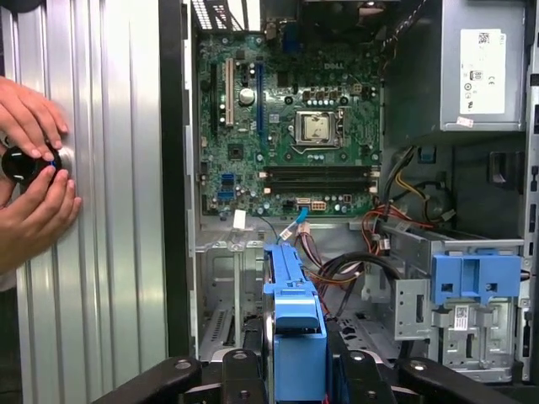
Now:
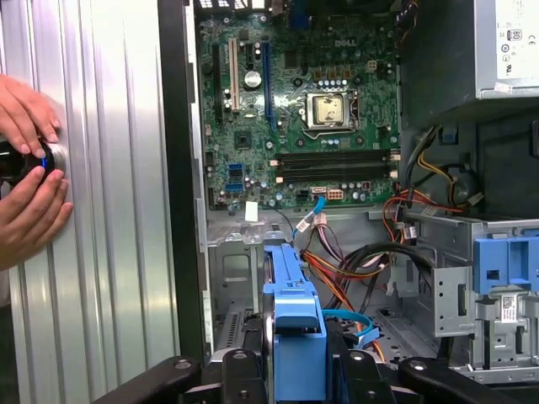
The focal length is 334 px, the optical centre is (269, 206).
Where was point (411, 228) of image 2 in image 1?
[385, 240]
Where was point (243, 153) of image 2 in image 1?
[235, 164]
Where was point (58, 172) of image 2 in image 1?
[66, 173]
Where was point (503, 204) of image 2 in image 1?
[471, 221]
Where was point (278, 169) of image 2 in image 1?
[266, 180]
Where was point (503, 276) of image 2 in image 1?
[456, 289]
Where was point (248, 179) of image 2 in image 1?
[238, 188]
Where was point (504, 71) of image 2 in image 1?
[466, 106]
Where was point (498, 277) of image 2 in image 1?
[452, 290]
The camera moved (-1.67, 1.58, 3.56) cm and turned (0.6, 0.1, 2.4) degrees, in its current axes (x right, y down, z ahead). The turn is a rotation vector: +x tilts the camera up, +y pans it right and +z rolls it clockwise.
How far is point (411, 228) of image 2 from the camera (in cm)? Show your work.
Match in image 1: (385, 240)
Lens distortion: small
Corrected for the turn = (385, 240) rotated by (-0.6, -0.1, -2.4) degrees = (386, 239)
Parallax in x = 386 - 411 = -25 px
Pixels from centre = 386 - 269 = 117 px
Depth = (focal length × move right - pixels from centre × move ahead) / parallax = (334 × (-1.67) - 117 × 3.56) / (-25) = (-557.78 - 416.52) / (-25) = -974.3 / (-25) = 39.0 cm
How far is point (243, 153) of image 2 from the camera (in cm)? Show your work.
Match in image 1: (235, 164)
Lens distortion: small
Corrected for the turn = (235, 164) rotated by (-0.6, -0.1, -2.4) degrees = (233, 169)
Parallax in y = 169 - 153 = 16 px
Pixels from centre = 169 - 206 = -37 px
Depth = (focal length × move down - pixels from centre × move ahead) / parallax = (334 × 1.58 - (-37) × 3.56) / 16 = (527.72 - (-131.72)) / 16 = 659.44 / 16 = 41.2 cm
